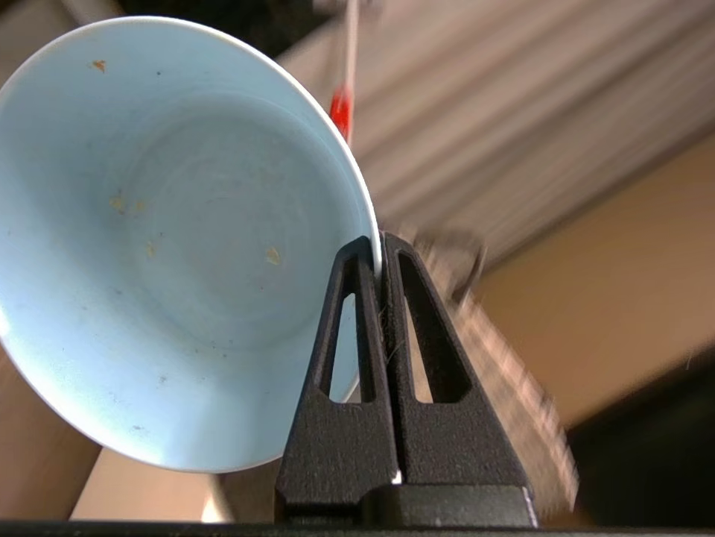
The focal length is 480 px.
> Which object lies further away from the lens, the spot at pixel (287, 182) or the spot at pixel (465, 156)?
spot at pixel (465, 156)
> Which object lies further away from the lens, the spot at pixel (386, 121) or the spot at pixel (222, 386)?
spot at pixel (386, 121)
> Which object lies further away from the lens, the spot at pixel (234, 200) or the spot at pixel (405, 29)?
spot at pixel (405, 29)
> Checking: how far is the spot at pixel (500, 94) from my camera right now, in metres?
1.50
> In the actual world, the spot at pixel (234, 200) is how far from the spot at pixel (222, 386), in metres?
0.07
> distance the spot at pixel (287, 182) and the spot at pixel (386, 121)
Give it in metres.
1.41
